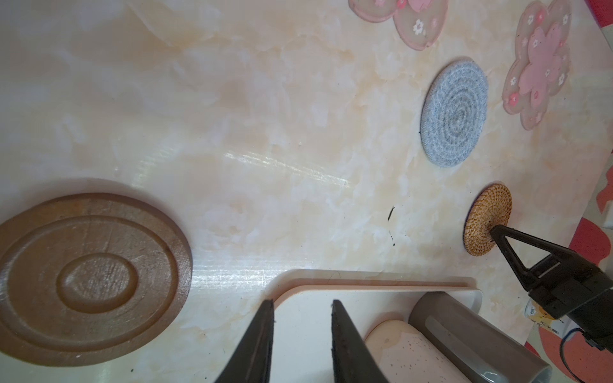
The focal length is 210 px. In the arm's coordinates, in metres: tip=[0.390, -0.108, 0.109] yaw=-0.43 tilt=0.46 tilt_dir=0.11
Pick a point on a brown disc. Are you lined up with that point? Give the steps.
Brown disc: pixel (89, 278)
Spot straight below the gripper: (253, 225)
Gap right in the image ≈ -0.108 m
Gap up in the image ≈ -0.016 m
Image right, in the arm's axes = (cos(yaw), sin(yaw)) = (cos(-0.43), sin(-0.43)) = (0.909, -0.417)
Image up, in the arm's axes = (-sin(yaw), cos(yaw)) = (0.417, 0.909)
Move = gap right × image right + gap up × image up = -0.108 × (0.909, -0.417) + (-0.016) × (0.417, 0.909) = (-0.105, 0.030) m
Target = tip + move = (0.390, -0.108) + (-0.105, 0.030) = (0.285, -0.078) m
Length of the move = √((-0.105)² + 0.030²) = 0.109 m
Lined up (within 0.02 m)? 0.109 ≥ 0.02, so no
